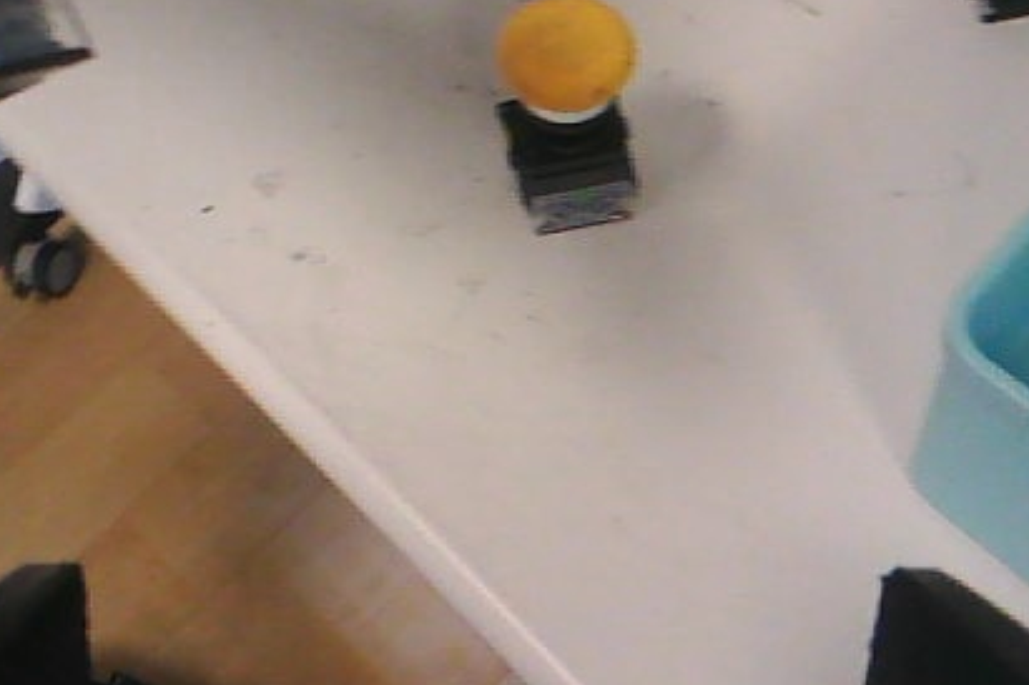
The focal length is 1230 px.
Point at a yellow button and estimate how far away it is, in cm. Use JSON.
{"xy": [568, 48], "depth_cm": 33.6}
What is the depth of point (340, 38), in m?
0.448
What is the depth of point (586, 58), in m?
0.335
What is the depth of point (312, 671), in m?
1.060
